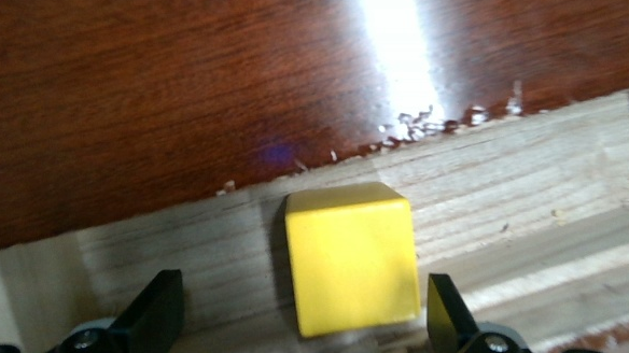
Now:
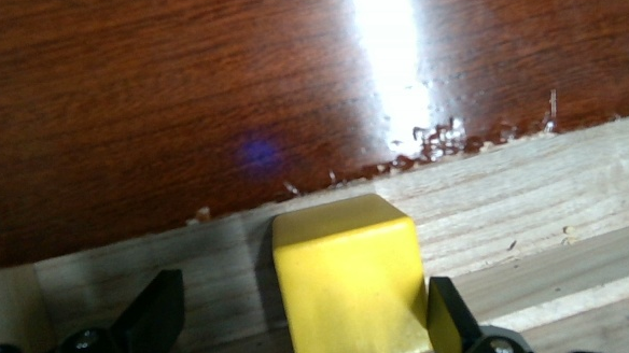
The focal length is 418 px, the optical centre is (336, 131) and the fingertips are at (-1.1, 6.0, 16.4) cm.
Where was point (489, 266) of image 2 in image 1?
[484, 247]
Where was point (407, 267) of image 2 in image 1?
[404, 241]
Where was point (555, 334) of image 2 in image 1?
[539, 301]
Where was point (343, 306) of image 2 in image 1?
[343, 270]
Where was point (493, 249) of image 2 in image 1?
[487, 231]
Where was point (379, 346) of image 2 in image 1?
[376, 308]
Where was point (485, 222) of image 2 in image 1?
[479, 206]
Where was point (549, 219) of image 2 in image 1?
[539, 203]
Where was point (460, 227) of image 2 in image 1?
[456, 211]
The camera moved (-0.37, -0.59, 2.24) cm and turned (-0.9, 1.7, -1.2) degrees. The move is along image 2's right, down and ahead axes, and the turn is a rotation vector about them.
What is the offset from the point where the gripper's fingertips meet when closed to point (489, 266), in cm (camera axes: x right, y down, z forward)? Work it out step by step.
Match in image 1: (484, 247)
Lens distortion: small
Corrected for the turn = (484, 247) rotated by (0.9, -1.7, 1.2) degrees = (467, 242)
Disparity in y = 242 - 266 = -24 px
Pixels from centre = 242 - 131 = 111 px
Depth = (focal length * move down - pixels from centre * move ahead) / disparity = (418 * (-0.59) - 111 * 2.24) / (-24) = (-246.62 - 248.64) / (-24) = -495.26 / (-24) = 20.6 cm
Right of the camera = (x - centre x) * depth / focal length = (489 - 336) * 20.6 / 418 = 7.5 cm
Down from the camera = (y - centre y) * depth / focal length = (266 - 131) * 20.6 / 418 = 6.7 cm
From the fingertips = (right, down, depth) - fingertips = (7.5, 6.7, 20.6) - (-1.1, 6.0, 16.4) = (8.6, 0.7, 4.2) cm
Would closing now pinch that exact spot? no
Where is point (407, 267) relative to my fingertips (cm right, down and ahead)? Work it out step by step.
Match in image 1: (404, 241)
Lens distortion: small
Corrected for the turn = (404, 241) rotated by (0.9, -1.7, 1.2) degrees = (389, 235)
Disparity in y = 235 - 267 = -32 px
Pixels from centre = 235 - 131 = 104 px
Depth = (focal length * move down - pixels from centre * move ahead) / disparity = (418 * (-0.59) - 104 * 2.24) / (-32) = (-246.62 - 232.96) / (-32) = -479.58 / (-32) = 15.0 cm
Right of the camera = (x - centre x) * depth / focal length = (407 - 336) * 15.0 / 418 = 2.5 cm
Down from the camera = (y - centre y) * depth / focal length = (267 - 131) * 15.0 / 418 = 4.9 cm
From the fingertips = (right, down, depth) - fingertips = (2.5, 4.9, 15.0) - (-1.1, 6.0, 16.4) = (3.6, -1.1, -1.4) cm
Would closing now pinch that exact spot? maybe
